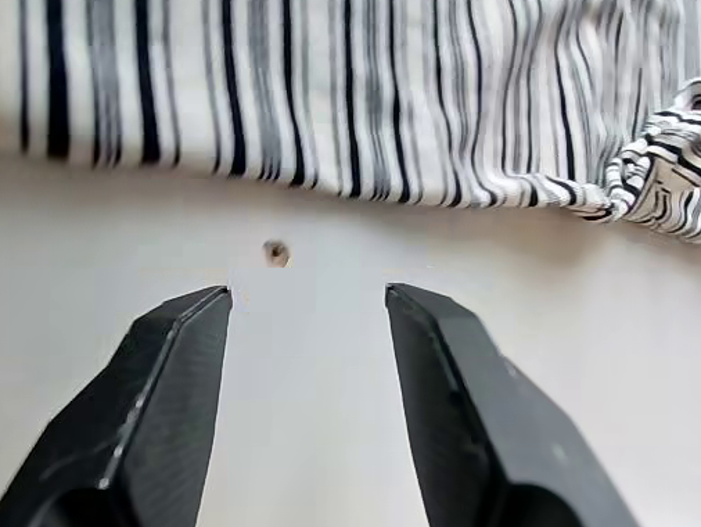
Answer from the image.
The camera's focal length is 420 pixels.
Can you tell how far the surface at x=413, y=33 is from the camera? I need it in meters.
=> 0.153 meters.
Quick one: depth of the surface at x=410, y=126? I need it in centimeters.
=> 15.2 centimeters.
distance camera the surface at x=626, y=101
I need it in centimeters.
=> 22.0 centimeters.
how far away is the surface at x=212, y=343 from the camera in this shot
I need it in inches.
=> 3.3 inches.
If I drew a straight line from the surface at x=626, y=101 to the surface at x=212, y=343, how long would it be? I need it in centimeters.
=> 23.3 centimeters.
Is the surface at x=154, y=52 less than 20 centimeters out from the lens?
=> Yes.
